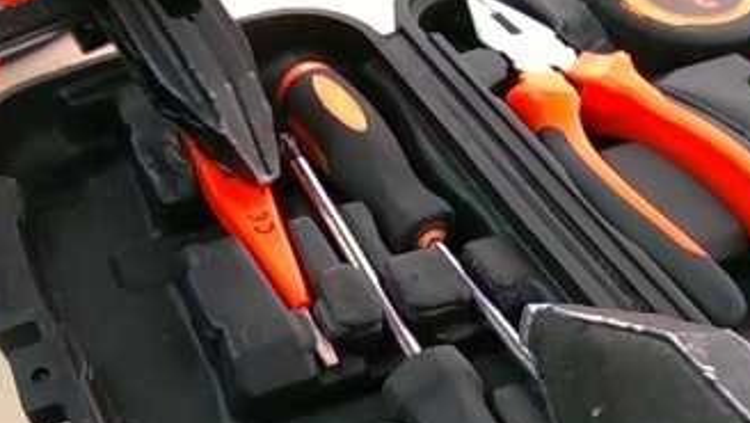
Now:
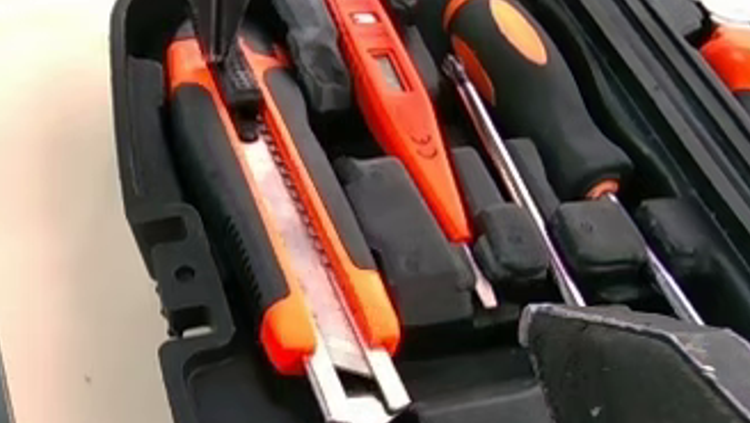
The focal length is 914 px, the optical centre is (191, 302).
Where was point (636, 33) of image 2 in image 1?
[447, 89]
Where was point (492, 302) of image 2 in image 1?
[334, 360]
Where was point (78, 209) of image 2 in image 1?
out of view
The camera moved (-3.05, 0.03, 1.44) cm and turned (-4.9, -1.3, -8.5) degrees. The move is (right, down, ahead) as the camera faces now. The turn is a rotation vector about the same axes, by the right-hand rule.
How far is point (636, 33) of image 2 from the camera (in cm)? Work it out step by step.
In image 1: (447, 89)
Lens distortion: small
Corrected for the turn = (447, 89) rotated by (4.9, 1.3, 8.5) degrees = (511, 47)
Parallax in x = 511 - 636 = -125 px
Pixels from centre = 511 - 191 = 320 px
Depth = (focal length × move right - pixels from centre × move ahead) / parallax = (914 × (-3.05) - 320 × 1.44) / (-125) = (-2787.7 - 460.8) / (-125) = -3248.5 / (-125) = 26.0 cm
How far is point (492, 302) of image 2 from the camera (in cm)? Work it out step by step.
In image 1: (334, 360)
Lens distortion: small
Corrected for the turn = (334, 360) rotated by (4.9, 1.3, 8.5) degrees = (350, 304)
Parallax in x = 350 - 492 = -142 px
Pixels from centre = 350 - 191 = 159 px
Depth = (focal length × move right - pixels from centre × move ahead) / parallax = (914 × (-3.05) - 159 × 1.44) / (-142) = (-2787.7 - 228.96) / (-142) = -3016.66 / (-142) = 21.2 cm
